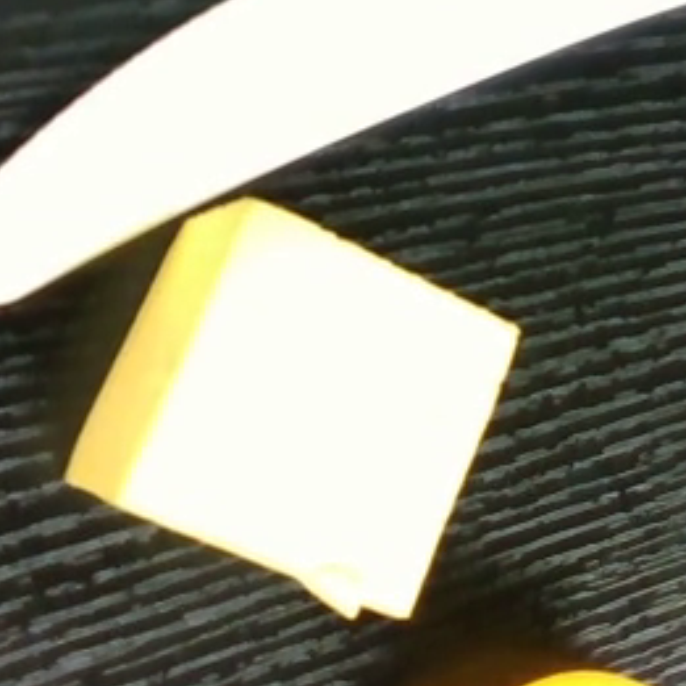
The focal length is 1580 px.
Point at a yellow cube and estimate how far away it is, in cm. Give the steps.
Pixel: (295, 398)
Opposite edges: (232, 549), (373, 255)
Size in pixels = √((373 − 232)² + (549 − 255)²) = 326 px
Actual size ≈ 3.5 cm
Depth = focal length × actual size ÷ size in pixels = 1580 × 3.5 ÷ 326 = 17.0 cm
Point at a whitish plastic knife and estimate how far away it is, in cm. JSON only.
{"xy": [377, 27], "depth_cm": 20.8}
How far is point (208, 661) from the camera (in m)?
0.200
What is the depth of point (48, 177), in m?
0.191
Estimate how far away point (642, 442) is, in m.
0.228
